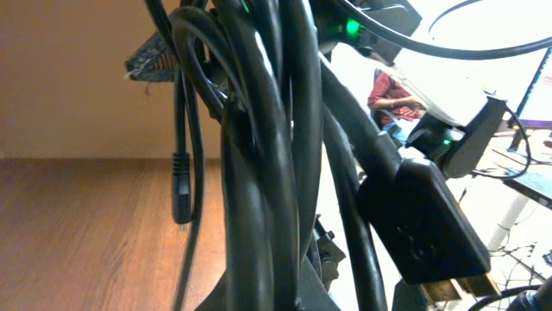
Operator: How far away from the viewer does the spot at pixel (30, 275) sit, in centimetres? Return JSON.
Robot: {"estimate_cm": 49.7}
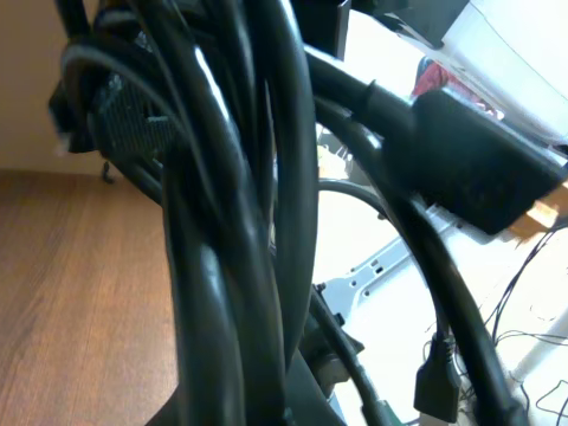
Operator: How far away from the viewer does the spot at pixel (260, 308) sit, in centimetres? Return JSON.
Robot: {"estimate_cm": 6.6}
